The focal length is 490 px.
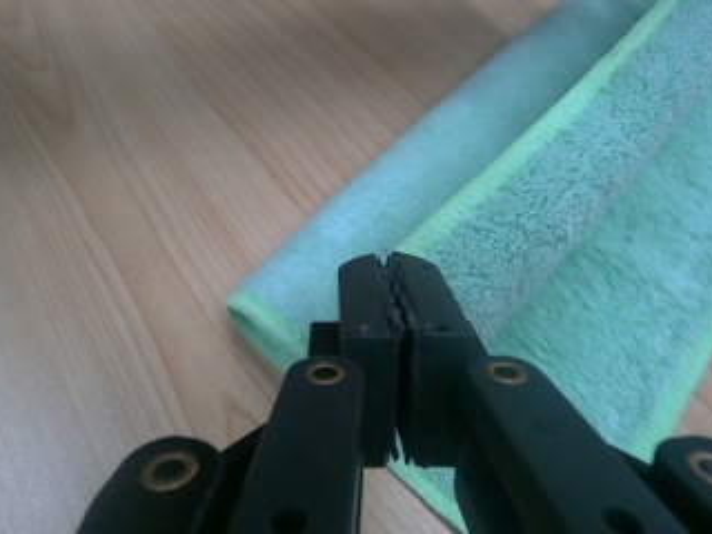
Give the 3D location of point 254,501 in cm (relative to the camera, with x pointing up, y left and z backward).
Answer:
(-2.4, 1.0, -4.9)

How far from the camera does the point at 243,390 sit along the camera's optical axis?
0.150 meters

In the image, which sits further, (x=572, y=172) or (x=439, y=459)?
(x=572, y=172)

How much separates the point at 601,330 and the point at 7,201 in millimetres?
221

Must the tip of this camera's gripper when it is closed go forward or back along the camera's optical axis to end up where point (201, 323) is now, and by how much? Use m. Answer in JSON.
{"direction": "forward", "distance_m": 0.047}

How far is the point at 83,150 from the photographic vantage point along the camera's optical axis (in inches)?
7.63

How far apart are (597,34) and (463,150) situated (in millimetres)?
98

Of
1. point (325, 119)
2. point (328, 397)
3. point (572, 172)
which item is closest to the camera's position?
point (328, 397)

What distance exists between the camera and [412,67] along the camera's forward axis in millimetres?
222

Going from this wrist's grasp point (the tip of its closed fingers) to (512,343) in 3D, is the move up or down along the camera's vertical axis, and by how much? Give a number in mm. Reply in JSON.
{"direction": "down", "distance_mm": 18}

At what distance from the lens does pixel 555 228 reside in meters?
0.152

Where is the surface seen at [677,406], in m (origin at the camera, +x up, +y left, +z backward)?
(-0.043, -0.099, -0.152)

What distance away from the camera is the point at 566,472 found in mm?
52

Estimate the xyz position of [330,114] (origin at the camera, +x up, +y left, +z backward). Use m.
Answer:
(0.065, 0.011, -0.206)

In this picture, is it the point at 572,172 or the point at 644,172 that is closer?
the point at 572,172

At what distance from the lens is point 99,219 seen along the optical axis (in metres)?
0.178

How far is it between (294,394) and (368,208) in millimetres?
123

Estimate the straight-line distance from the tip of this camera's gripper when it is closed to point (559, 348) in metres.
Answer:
0.079

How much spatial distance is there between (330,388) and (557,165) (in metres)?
0.127

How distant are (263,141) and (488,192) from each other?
0.317ft

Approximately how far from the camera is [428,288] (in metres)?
0.090

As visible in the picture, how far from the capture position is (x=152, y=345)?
0.509 ft

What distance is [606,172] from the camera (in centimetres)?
16.6

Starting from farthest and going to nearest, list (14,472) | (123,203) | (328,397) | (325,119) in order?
(325,119)
(123,203)
(14,472)
(328,397)

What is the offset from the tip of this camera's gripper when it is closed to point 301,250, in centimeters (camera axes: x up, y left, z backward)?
(1.2, 2.5, -6.0)

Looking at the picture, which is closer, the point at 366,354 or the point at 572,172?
the point at 366,354

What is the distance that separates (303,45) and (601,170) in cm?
14.3
